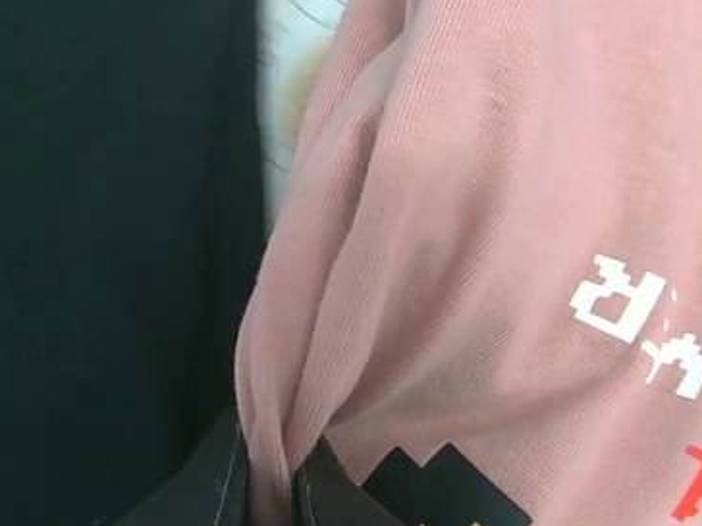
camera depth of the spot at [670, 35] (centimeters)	18.3
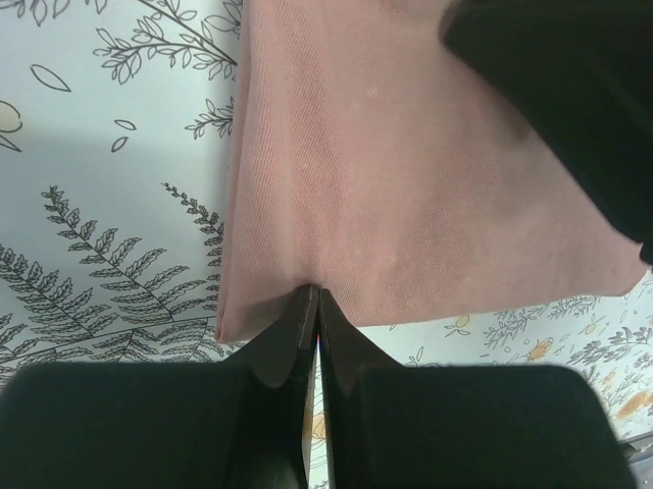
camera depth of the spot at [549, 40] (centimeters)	9.2
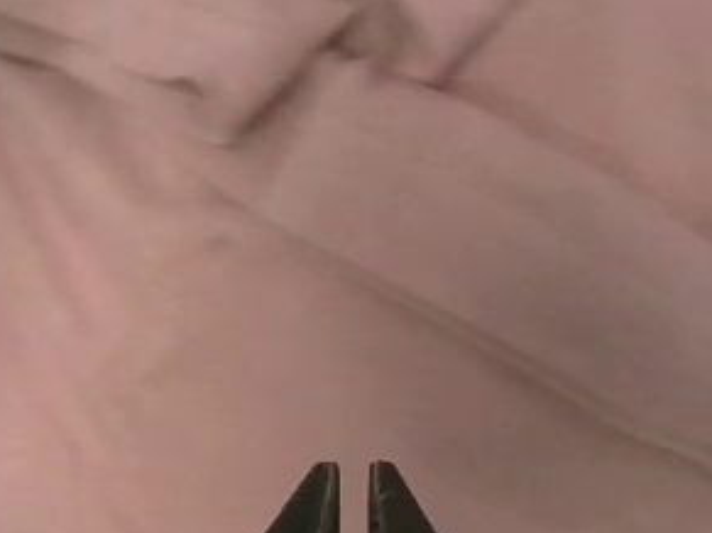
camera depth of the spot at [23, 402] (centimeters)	25.5
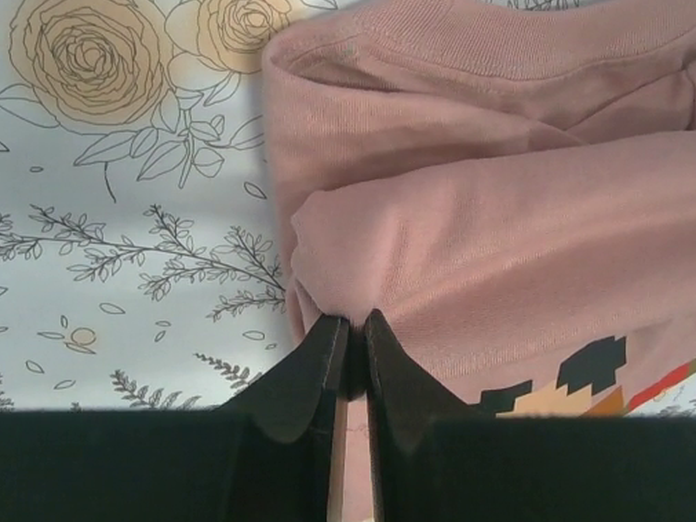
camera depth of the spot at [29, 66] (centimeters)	14.0
